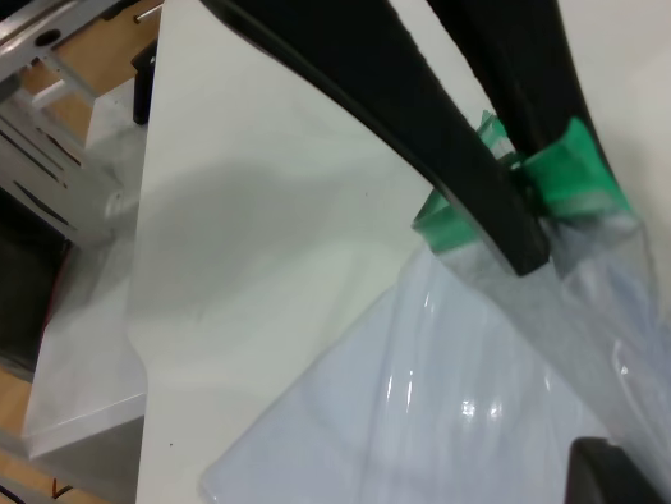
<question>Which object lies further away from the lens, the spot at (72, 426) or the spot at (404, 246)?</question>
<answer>spot at (72, 426)</answer>
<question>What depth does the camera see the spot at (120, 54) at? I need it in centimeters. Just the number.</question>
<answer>194.4</answer>
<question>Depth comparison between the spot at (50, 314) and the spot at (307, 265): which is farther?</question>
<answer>spot at (50, 314)</answer>
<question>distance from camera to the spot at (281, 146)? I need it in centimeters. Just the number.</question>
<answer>47.4</answer>
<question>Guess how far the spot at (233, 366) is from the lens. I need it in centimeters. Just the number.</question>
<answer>40.4</answer>
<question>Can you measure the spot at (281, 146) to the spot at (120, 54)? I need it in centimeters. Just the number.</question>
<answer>160.8</answer>
